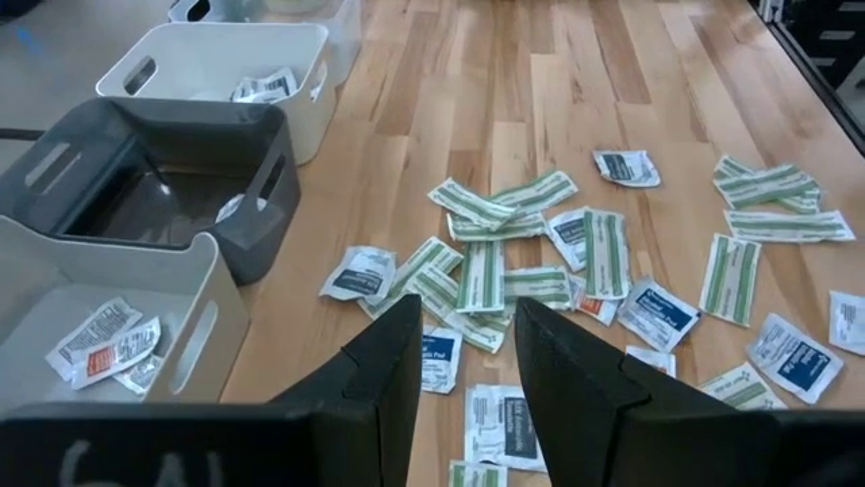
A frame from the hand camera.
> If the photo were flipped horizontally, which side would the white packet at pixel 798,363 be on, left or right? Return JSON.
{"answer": "left"}
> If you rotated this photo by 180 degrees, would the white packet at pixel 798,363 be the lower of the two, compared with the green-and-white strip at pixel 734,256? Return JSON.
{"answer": "no"}
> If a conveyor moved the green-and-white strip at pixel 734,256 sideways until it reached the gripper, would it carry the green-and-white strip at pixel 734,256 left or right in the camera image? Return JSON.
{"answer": "left"}
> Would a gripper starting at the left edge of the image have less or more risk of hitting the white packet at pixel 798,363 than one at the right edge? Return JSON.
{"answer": "less"}
